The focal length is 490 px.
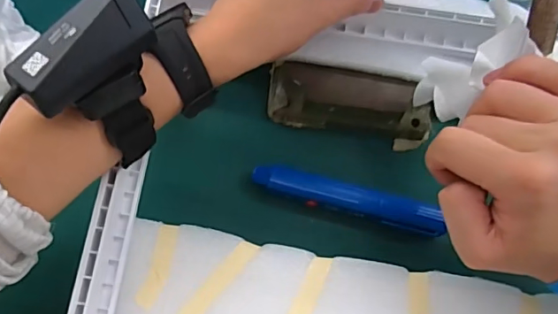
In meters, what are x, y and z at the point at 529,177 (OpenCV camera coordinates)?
(0.117, 0.010, 0.243)

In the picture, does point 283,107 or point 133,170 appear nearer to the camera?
point 133,170

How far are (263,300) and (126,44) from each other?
6.87 inches

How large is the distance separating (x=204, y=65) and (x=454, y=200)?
6.16 inches

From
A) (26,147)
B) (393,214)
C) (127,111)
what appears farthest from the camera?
(393,214)

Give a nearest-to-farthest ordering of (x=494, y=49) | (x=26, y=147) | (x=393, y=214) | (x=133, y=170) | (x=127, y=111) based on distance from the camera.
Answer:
(x=26, y=147)
(x=127, y=111)
(x=494, y=49)
(x=133, y=170)
(x=393, y=214)

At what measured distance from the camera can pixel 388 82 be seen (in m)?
0.383

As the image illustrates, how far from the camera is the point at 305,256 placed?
0.322 metres

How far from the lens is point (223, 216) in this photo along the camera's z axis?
0.352 metres

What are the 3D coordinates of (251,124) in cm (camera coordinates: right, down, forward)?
(-2.3, -2.6, 39.3)

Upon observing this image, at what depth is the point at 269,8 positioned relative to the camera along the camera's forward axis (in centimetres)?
29.6

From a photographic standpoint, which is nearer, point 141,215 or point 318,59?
point 141,215

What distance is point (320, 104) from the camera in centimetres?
38.1

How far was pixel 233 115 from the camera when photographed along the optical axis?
0.391 meters

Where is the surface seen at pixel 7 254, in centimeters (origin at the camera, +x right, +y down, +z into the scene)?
(-14.8, 5.3, 25.5)

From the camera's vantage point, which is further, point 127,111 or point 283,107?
point 283,107

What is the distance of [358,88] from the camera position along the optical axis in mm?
379

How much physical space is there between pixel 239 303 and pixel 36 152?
5.97 inches

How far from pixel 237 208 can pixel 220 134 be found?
6.0 cm

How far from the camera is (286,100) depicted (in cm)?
39.0

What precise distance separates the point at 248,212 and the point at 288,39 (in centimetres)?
12.7

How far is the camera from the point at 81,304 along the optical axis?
271 millimetres

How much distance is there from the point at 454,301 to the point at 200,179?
189 millimetres
